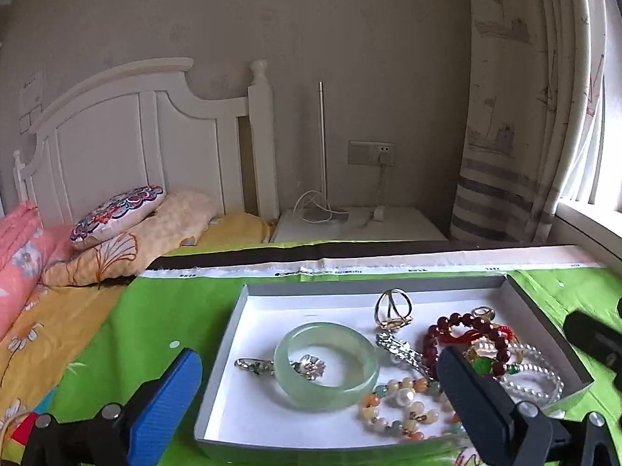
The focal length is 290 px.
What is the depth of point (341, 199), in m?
1.049
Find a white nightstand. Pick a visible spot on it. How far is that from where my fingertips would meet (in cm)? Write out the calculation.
Where the fingertips would meet: pixel (319, 345), depth ≈ 13.1 cm
White nightstand: pixel (402, 223), depth ≈ 90.8 cm
Forward = object depth - fingertip depth = 90.8 - 13.1 = 77.7 cm
Right of the fingertips ≈ 27.2 cm
Down from the fingertips ≈ -19.0 cm
Straight-line distance = √(forward² + right² + down²) = √(77.7² + 27.2² + (-19.0)²) = 84.5 cm
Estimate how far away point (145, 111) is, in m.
0.823
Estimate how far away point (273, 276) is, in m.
0.352
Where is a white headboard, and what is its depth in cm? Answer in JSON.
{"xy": [130, 126], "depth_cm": 84.5}
